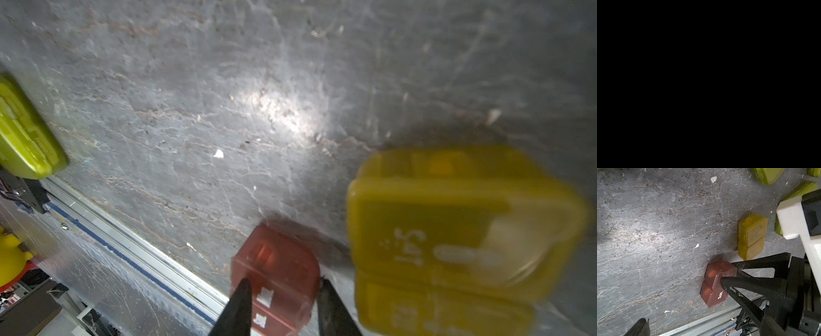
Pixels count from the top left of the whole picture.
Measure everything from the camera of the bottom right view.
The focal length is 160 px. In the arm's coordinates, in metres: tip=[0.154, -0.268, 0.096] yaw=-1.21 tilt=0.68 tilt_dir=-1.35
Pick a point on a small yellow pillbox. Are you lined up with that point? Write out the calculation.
Small yellow pillbox: at (751, 237)
Where the gripper would land if lowered vertically: (650, 258)
Offset right in the picture ≈ 0.124 m
Offset up in the picture ≈ -0.012 m, ignoring height (the point only appears above the landing spot because of the viewpoint)
Picture right, in the arm's axes = (cos(yaw), sin(yaw)) = (cos(-1.21), sin(-1.21)) = (0.353, -0.936)
Picture up, in the arm's axes = (-sin(yaw), cos(yaw)) = (0.936, 0.353)
Move = offset right × picture right + offset up × picture up = 0.124 × (0.353, -0.936) + (-0.012) × (0.936, 0.353) = (0.033, -0.120) m
New position = tip + move = (0.154, -0.268) + (0.033, -0.120) = (0.187, -0.388) m
Distance to move = √(0.033² + (-0.120)²) = 0.124 m
Lined up (within 0.02 m)? 0.124 ≥ 0.02, so no
